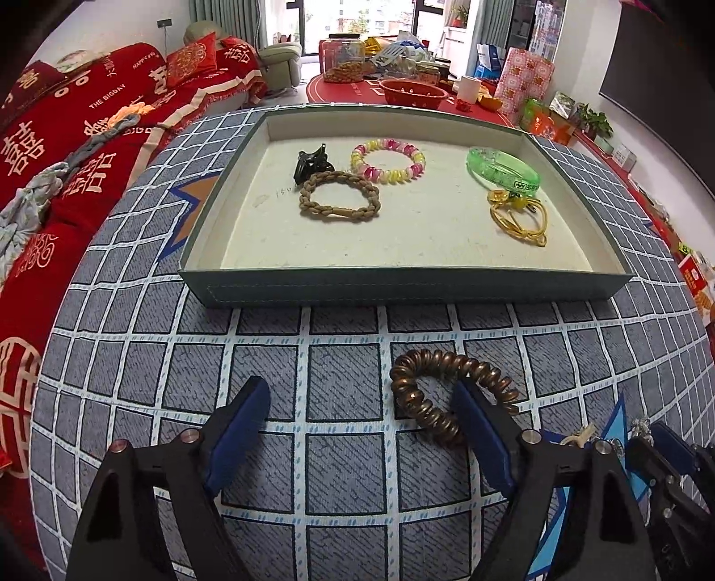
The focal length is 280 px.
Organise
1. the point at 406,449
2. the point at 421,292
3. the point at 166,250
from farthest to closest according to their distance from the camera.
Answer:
the point at 166,250, the point at 421,292, the point at 406,449

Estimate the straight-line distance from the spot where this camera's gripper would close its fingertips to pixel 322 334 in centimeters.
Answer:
2.8

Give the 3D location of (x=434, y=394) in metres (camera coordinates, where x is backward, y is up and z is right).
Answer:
(-0.121, -0.041, 0.034)

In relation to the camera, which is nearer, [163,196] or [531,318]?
[531,318]

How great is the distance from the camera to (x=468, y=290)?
5.25 inches

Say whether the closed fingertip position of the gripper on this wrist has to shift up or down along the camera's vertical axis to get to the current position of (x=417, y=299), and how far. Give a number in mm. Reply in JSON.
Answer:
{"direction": "up", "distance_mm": 38}

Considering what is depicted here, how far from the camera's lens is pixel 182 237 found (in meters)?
0.17

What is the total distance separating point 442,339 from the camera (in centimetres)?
13.6

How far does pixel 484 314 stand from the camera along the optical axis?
0.472ft

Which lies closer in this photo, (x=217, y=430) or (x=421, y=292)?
(x=217, y=430)

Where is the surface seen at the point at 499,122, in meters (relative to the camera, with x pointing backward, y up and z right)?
(-0.642, 0.574, 0.435)

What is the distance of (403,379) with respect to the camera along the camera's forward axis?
4.58 inches

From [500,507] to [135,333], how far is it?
0.22 meters

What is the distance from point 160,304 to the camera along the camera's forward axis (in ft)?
0.46

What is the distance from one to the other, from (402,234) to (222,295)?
0.365ft

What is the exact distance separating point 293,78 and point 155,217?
2370 millimetres

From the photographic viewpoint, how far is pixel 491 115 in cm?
66.9

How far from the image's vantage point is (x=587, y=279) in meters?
0.13

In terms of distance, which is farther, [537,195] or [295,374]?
[537,195]

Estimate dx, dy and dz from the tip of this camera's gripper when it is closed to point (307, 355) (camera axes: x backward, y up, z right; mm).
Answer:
(1, 11, -25)

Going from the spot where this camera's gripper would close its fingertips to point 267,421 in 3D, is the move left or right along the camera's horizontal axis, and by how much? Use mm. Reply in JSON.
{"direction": "left", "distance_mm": 41}

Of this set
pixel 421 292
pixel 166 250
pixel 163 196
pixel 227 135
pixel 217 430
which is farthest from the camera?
pixel 227 135

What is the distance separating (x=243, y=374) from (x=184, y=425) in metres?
0.04

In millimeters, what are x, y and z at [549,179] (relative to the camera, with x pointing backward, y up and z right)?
(-210, 128, 192)

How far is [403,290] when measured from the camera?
13.0cm

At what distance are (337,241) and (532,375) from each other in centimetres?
13.7
